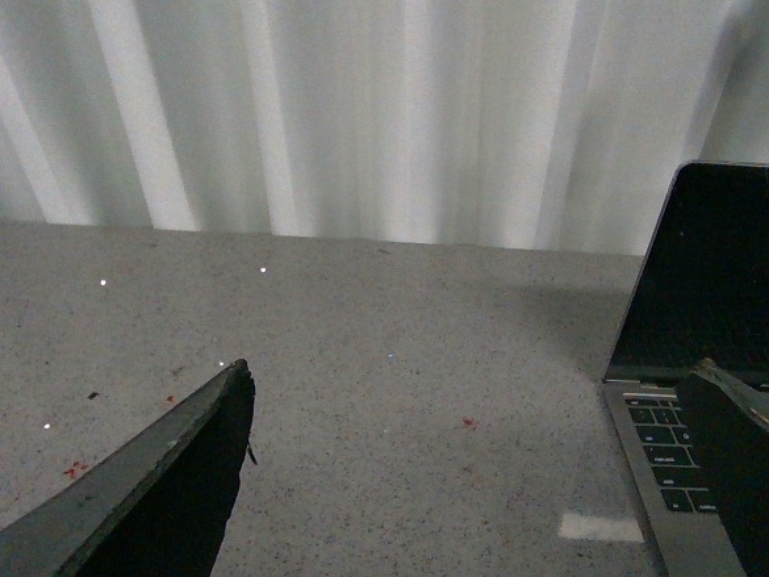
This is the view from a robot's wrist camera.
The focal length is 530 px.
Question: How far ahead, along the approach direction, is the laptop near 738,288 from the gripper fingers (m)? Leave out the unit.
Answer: 0.244

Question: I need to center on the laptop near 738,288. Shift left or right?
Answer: right

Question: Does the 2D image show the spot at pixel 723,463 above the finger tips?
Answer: no

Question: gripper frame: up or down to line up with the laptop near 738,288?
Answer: down

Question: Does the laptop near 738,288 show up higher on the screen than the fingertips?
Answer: yes

